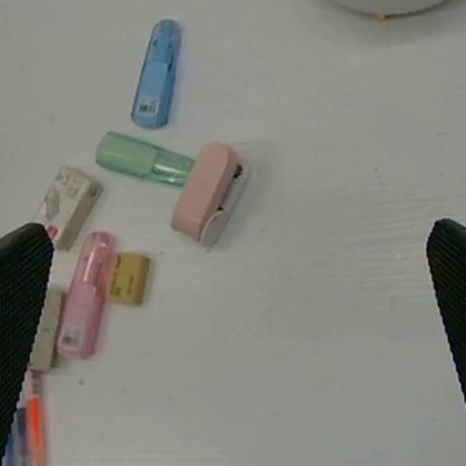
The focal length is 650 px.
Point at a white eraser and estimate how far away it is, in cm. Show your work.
Pixel: (68, 204)
Edges: (45, 196), (85, 219)
Apparent size = sqrt((85 - 45)**2 + (219 - 196)**2) = 46 px
Actual size ~ 3.3 cm
Depth = focal length * actual size / apparent size = 650 * 3.3 / 46 = 46.6 cm
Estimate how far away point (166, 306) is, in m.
0.435
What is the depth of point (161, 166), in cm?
45.5
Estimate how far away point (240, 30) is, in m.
0.483
